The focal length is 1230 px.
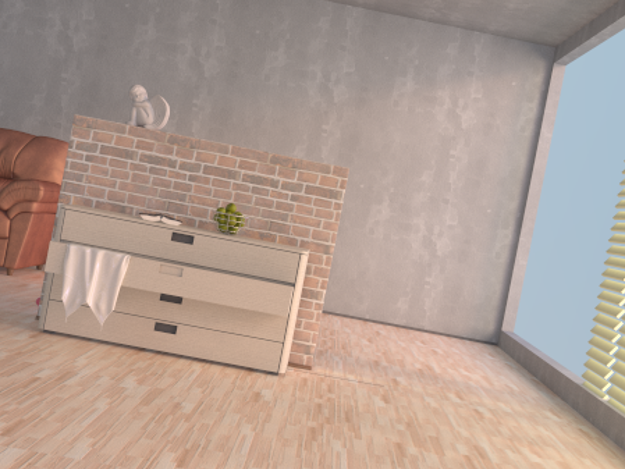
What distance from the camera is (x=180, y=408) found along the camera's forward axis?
15.1 feet

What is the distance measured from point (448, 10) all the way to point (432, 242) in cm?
189

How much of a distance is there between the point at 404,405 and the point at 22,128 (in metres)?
5.35

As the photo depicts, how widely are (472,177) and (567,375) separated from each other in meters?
3.08

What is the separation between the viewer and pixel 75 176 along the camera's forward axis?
6.36m

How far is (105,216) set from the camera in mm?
5908

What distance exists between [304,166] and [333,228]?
353 mm

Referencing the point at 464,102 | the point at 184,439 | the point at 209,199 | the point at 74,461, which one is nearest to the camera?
the point at 74,461

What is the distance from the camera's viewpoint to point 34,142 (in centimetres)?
907

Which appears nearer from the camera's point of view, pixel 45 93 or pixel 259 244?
pixel 259 244

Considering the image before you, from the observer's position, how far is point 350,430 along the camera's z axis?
15.7ft

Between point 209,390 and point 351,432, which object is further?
point 209,390

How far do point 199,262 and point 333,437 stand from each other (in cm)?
159

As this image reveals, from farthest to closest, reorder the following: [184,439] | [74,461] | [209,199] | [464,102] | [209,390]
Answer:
1. [464,102]
2. [209,199]
3. [209,390]
4. [184,439]
5. [74,461]

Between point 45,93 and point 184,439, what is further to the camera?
point 45,93

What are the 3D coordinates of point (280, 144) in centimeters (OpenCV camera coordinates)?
(-25, -73, 999)

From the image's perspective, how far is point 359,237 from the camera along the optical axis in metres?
9.99

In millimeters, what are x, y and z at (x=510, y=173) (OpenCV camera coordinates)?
(1607, -498, 9961)

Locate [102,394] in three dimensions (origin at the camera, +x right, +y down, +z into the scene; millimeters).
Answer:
(-771, 590, 4606)

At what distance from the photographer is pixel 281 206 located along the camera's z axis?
6341 mm

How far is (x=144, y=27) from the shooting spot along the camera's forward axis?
32.8ft

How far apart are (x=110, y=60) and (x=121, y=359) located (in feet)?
16.1

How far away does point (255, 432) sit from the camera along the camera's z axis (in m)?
4.41
